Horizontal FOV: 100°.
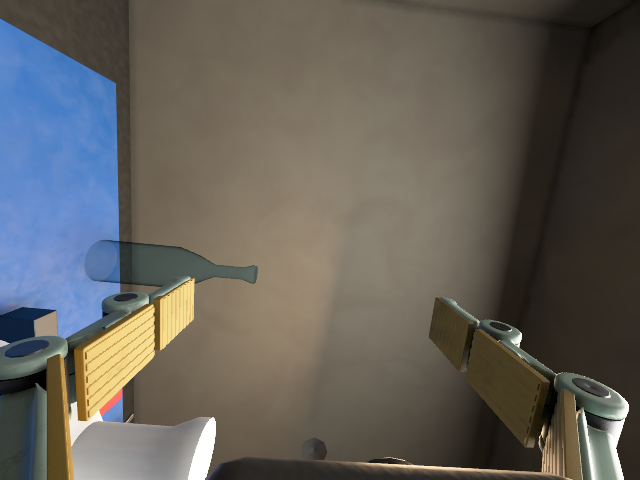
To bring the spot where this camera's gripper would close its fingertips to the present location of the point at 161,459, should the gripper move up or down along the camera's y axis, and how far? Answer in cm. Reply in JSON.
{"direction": "down", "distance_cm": 10.6}

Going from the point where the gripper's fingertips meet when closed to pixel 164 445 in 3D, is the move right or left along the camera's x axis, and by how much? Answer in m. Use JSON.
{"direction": "left", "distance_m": 0.111}

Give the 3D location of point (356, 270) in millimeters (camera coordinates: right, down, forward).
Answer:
(256, 214, 1881)

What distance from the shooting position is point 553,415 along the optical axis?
107mm

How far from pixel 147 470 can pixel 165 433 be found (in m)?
0.022

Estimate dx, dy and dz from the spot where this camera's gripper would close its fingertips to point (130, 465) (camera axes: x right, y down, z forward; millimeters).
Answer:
(-131, 110, -9)

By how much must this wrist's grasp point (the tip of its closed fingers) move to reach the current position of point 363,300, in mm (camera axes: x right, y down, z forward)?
(315, 383, 1719)

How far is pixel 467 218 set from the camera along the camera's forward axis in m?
1.832

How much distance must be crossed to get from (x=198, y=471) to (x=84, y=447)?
0.083m

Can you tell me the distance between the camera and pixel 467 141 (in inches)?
68.83

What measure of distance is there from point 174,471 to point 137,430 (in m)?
0.049

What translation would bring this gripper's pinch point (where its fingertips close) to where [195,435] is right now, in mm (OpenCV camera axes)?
(-89, 96, 1)

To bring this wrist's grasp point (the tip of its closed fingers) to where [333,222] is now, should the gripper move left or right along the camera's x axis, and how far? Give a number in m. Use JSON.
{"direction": "right", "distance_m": 0.096}

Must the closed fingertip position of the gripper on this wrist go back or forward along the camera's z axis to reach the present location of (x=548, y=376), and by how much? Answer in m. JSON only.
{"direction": "back", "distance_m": 0.081}

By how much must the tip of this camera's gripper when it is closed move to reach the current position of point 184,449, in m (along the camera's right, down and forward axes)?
(-0.094, 0.100, -0.007)

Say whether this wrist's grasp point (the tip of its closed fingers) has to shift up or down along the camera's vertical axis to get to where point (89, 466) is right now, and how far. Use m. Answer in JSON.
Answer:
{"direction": "down", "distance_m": 0.109}

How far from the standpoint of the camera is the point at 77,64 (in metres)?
0.533

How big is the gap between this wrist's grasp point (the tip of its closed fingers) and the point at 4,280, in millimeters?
572

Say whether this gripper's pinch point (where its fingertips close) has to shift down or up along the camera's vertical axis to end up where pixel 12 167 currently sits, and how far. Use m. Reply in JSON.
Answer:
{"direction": "up", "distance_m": 0.169}

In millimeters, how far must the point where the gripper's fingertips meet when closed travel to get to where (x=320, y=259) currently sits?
1667
